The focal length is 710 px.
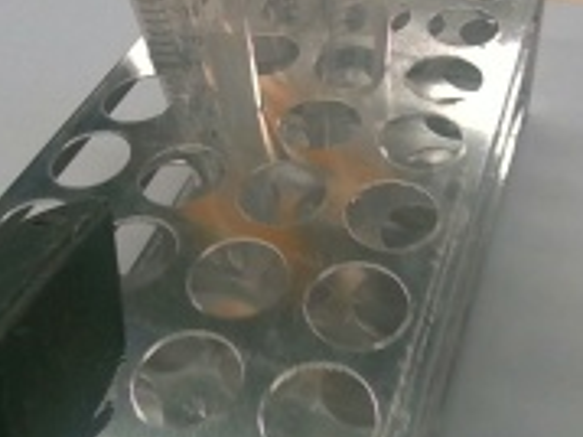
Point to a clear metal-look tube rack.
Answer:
(317, 262)

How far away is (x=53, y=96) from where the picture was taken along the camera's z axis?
312 millimetres

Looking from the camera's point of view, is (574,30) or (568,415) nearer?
(568,415)

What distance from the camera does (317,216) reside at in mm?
145

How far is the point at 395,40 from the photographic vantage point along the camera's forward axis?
0.606 feet

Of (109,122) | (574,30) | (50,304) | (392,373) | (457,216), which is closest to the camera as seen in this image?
(50,304)

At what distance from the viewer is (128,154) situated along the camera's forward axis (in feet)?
0.540

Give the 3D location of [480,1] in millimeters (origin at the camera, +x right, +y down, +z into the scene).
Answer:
(52, -59, 194)

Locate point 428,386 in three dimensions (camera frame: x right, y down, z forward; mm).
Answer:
(23, 28, 118)

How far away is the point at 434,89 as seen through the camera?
0.169 metres

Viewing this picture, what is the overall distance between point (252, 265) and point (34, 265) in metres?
0.060

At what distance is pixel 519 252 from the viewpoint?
227mm

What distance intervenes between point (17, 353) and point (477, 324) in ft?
0.530

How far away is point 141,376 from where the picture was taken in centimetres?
12.3

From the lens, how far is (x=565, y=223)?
0.766 ft

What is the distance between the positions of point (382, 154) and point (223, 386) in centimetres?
6.4

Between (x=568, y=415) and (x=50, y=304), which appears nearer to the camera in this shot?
(x=50, y=304)

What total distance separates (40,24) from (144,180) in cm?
23.2
